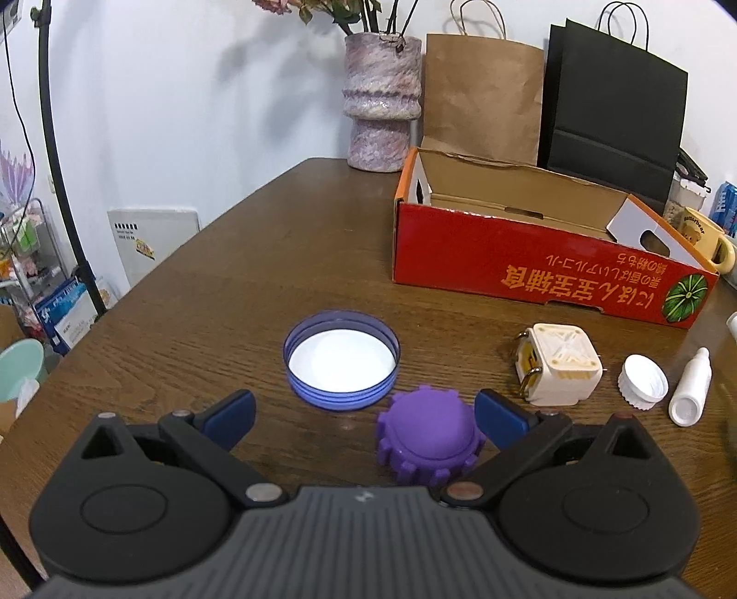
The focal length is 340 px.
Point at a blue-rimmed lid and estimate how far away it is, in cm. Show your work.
Position in the image: (362, 344)
Opposite edges: (284, 360), (399, 360)
Size in pixels = 399 - 284 = 115 px
Actual size ~ 6.8 cm
Distance = focal length * actual size / size in pixels = 340 * 6.8 / 115 = 20.1 cm
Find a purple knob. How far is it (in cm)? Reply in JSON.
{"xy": [431, 439], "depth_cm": 14.5}
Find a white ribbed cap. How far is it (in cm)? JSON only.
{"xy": [643, 383], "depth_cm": 16.9}
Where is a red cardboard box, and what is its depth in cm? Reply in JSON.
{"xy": [477, 225], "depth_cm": 22.9}
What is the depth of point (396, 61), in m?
0.422
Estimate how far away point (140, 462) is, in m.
0.059
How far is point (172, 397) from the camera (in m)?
0.178
